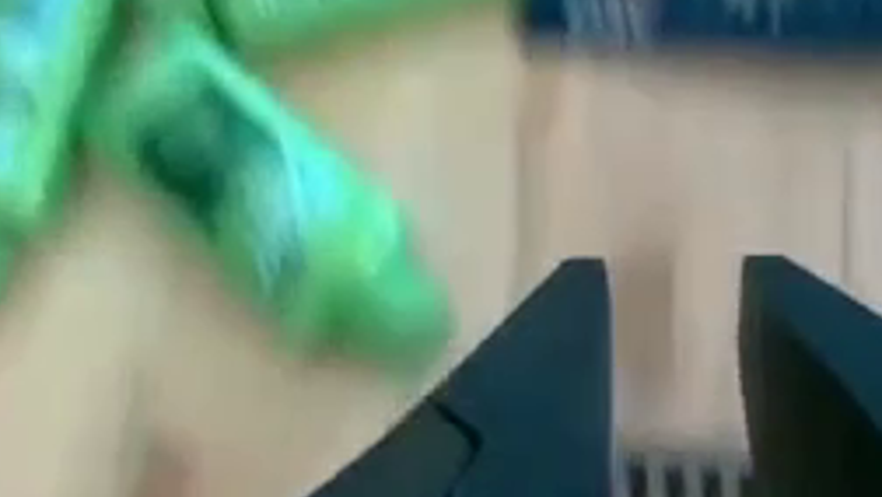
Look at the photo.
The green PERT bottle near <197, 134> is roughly 4 cm across.
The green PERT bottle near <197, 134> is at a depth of 26 cm.
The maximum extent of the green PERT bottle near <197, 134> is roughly 10 cm.
